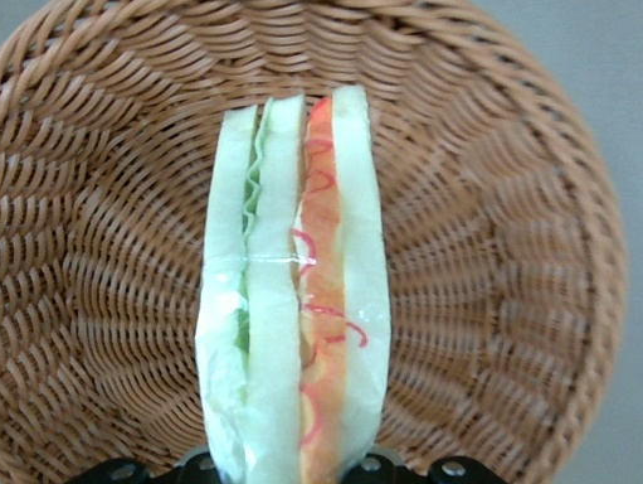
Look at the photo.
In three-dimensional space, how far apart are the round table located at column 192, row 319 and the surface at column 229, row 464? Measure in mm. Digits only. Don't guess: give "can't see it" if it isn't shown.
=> can't see it
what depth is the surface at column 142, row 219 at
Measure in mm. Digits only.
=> 232
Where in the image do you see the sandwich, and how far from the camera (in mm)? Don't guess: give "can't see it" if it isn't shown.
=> column 293, row 337, 115mm
